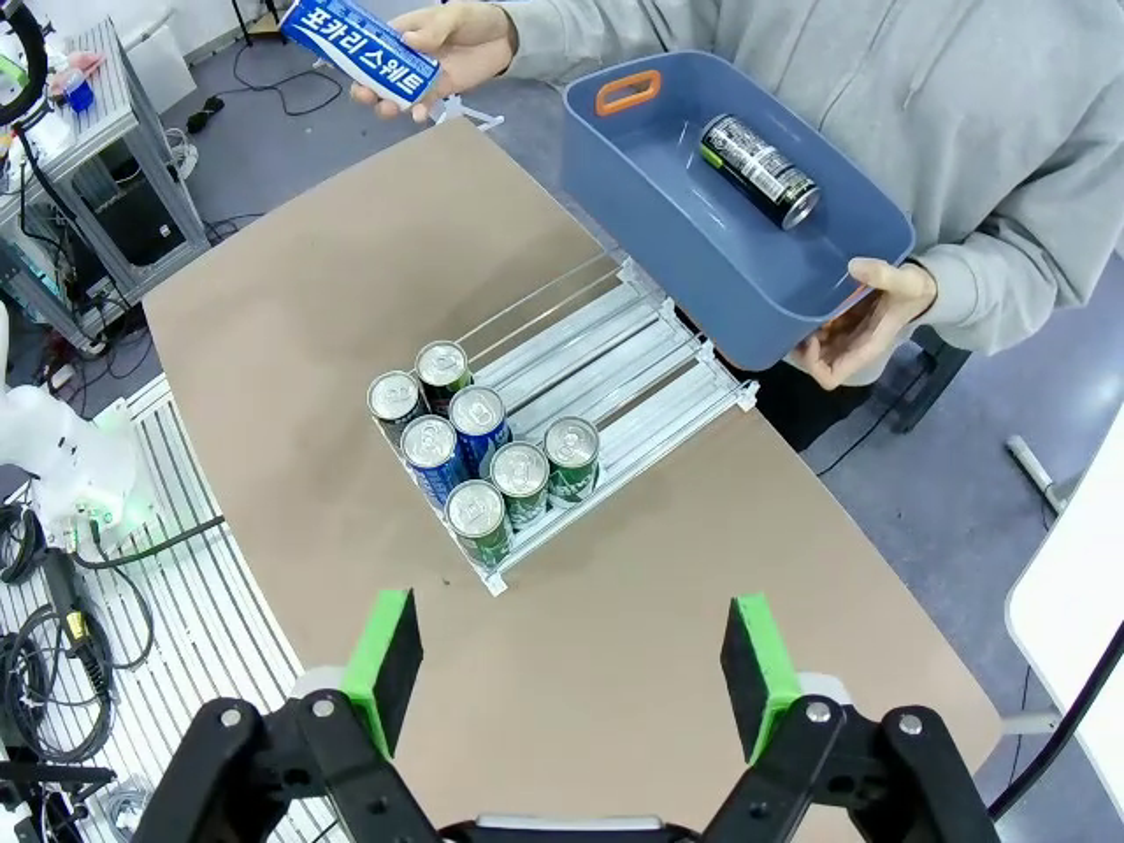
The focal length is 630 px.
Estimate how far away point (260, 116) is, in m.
2.188
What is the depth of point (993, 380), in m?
1.781
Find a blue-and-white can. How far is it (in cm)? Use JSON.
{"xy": [338, 30], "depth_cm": 38.6}
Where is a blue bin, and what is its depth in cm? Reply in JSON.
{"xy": [720, 262], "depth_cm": 42.9}
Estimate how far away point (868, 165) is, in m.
0.504
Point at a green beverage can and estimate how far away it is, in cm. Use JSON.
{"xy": [475, 510], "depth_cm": 54.1}
